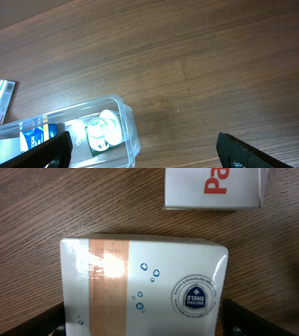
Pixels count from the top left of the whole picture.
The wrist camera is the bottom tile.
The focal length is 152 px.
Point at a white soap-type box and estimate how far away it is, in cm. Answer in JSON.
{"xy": [145, 285], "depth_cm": 7.2}
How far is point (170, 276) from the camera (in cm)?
7.2
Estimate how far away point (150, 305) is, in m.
0.074
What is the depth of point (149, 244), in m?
0.070
